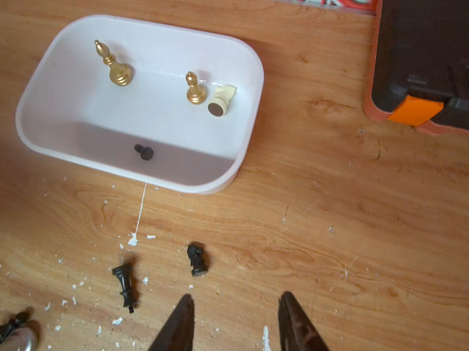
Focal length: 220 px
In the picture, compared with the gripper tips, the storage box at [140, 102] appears higher.
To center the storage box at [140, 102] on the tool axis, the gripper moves 13.4 cm to the left and 3.9 cm up.
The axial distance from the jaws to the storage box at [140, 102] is 24.9 cm.
